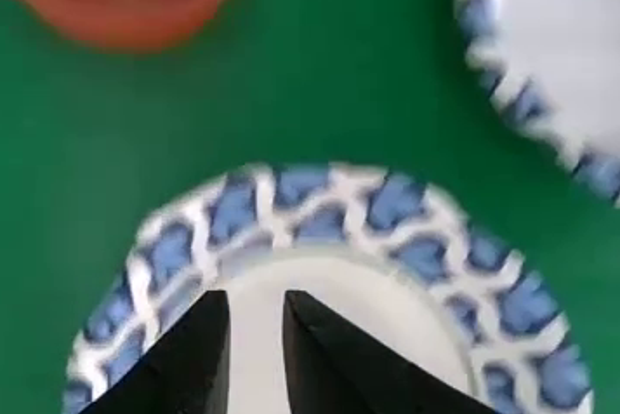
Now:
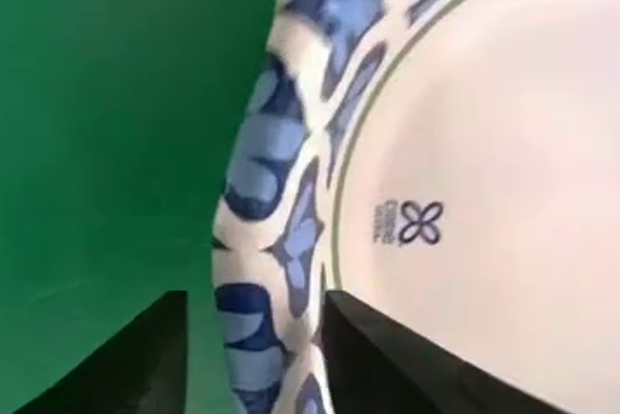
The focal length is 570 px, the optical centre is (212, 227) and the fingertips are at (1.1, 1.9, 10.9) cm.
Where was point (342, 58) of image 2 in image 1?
[163, 278]
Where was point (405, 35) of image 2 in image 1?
[216, 275]
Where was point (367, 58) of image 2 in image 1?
[186, 281]
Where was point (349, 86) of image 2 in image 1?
[172, 293]
